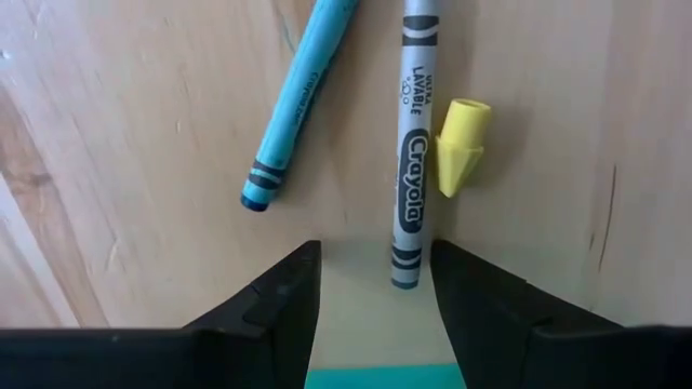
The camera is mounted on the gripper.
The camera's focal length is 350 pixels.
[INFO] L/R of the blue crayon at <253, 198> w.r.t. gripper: Left
